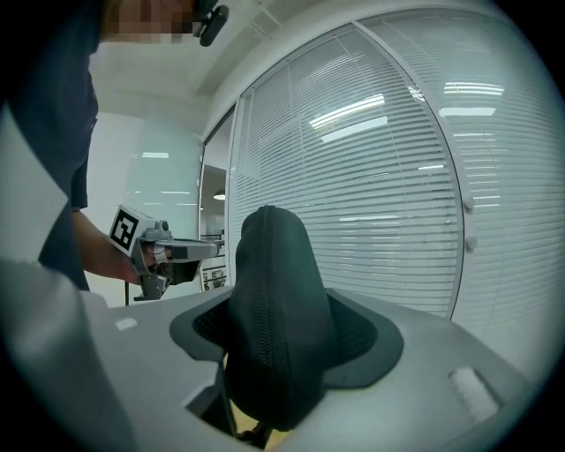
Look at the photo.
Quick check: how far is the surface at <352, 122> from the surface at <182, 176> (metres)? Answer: 1.775 metres
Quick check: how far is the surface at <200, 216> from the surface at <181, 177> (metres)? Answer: 0.544 metres
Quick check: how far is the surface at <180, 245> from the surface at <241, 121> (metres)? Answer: 1.128 metres
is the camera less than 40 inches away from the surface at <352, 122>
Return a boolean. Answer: true
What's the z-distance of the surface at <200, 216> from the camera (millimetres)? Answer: 1569 millimetres
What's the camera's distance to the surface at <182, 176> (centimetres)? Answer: 134.2 centimetres
